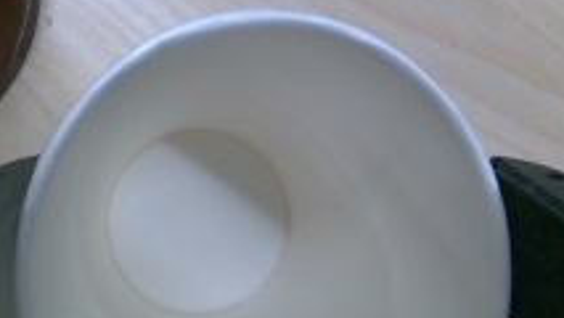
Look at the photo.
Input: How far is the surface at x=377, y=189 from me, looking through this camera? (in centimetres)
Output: 10.5 centimetres
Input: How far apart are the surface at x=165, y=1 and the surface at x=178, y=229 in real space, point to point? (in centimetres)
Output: 6.9 centimetres
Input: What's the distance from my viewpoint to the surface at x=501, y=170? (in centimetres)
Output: 9.2 centimetres
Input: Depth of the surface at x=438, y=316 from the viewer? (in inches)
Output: 3.7 inches
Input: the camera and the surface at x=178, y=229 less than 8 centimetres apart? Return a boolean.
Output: false
